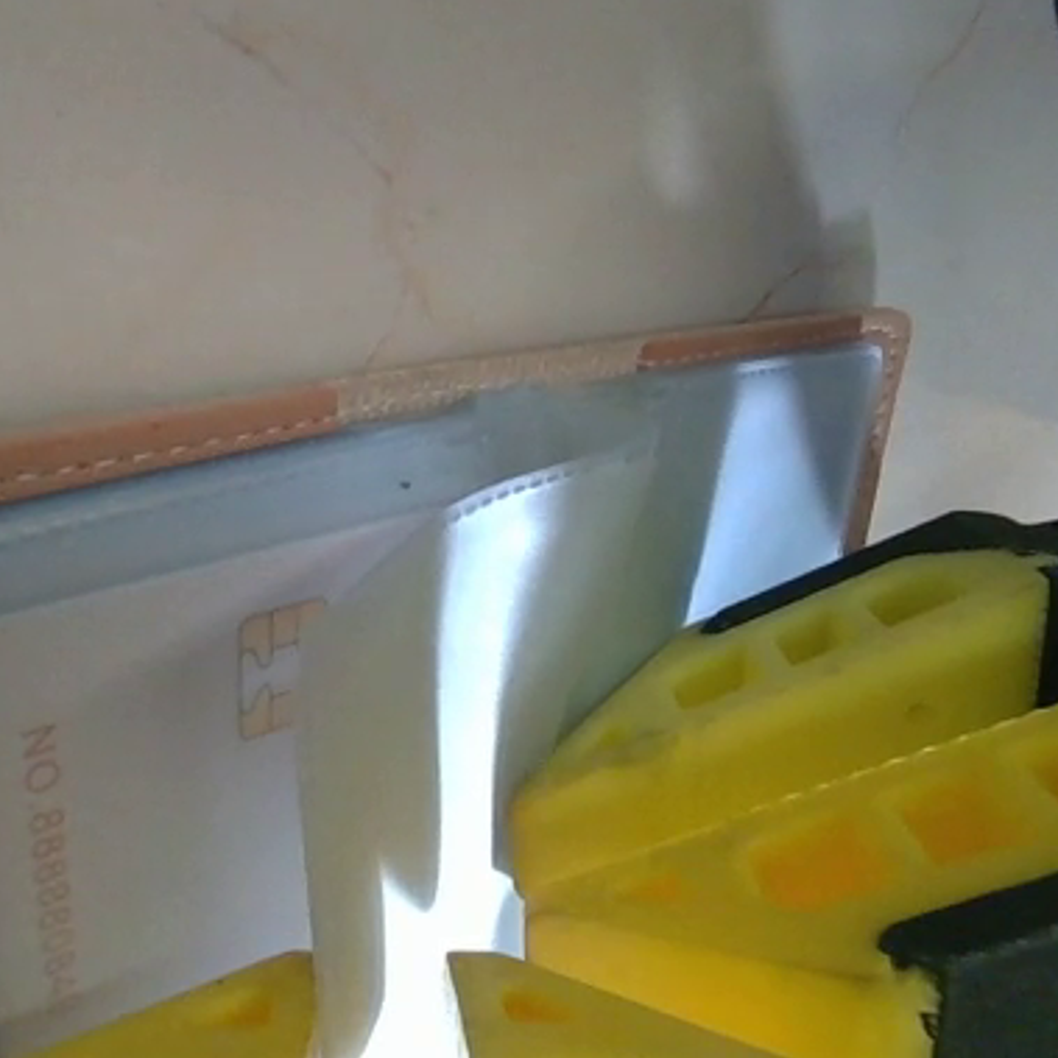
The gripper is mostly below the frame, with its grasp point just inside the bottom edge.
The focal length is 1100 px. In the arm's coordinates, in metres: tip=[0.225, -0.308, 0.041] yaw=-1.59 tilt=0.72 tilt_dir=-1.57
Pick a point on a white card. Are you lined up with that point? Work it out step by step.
White card: pixel (121, 766)
Going straight down, the gripper lands at: (264, 901)
Offset right in the picture ≈ -0.012 m
Offset up in the picture ≈ 0.020 m
Picture right, in the arm's axes = (cos(yaw), sin(yaw)) = (cos(-1.59), sin(-1.59)) = (-0.019, -1.000)
Picture up, in the arm's axes = (-sin(yaw), cos(yaw)) = (1.000, -0.019)
Move = offset right × picture right + offset up × picture up = -0.012 × (-0.019, -1.000) + 0.020 × (1.000, -0.019) = (0.020, 0.012) m
Goal = tip + move = (0.225, -0.308) + (0.020, 0.012) = (0.245, -0.296) m
Distance to move = √(0.020² + 0.012²) = 0.023 m
Lined up (within 0.02 m)? 0.023 ≥ 0.02, so no
